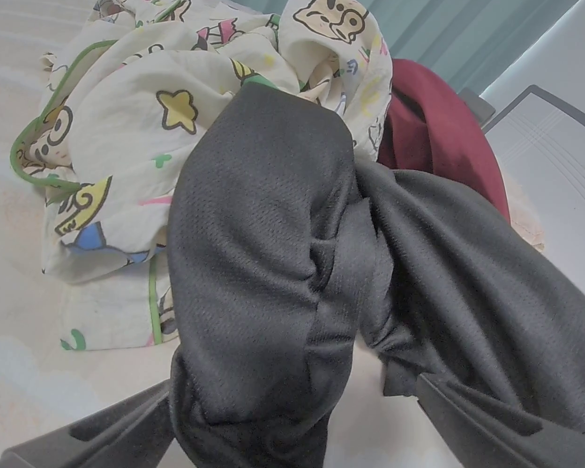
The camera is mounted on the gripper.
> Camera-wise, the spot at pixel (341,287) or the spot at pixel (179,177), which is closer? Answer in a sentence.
In the comparison between the spot at pixel (341,287) and the spot at pixel (179,177), the closer to the camera is the spot at pixel (179,177).
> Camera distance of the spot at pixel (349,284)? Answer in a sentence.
The spot at pixel (349,284) appears at a camera distance of 0.110 m.
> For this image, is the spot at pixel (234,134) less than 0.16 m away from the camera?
yes
